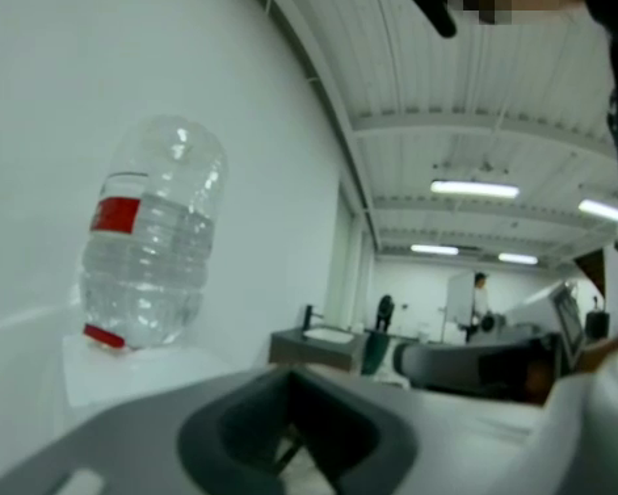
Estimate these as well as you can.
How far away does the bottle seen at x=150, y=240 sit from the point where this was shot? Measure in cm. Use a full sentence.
Relative to the camera, the bottle seen at x=150, y=240 sits at a depth of 26.0 cm.
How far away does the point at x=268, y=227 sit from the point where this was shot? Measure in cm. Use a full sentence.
Relative to the camera, the point at x=268, y=227 sits at a depth of 105.2 cm.
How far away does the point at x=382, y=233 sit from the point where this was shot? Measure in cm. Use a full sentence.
Relative to the camera, the point at x=382, y=233 sits at a depth of 519.5 cm.
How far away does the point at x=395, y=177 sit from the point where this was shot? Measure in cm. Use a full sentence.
Relative to the camera, the point at x=395, y=177 sits at a depth of 303.0 cm.
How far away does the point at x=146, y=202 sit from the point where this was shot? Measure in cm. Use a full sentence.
Relative to the camera, the point at x=146, y=202 sits at a depth of 25.7 cm.
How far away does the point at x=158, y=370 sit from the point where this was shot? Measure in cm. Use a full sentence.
Relative to the camera, the point at x=158, y=370 sits at a depth of 23.1 cm.
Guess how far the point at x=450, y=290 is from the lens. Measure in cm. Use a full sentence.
Looking through the camera, the point at x=450, y=290 is about 348.0 cm away.
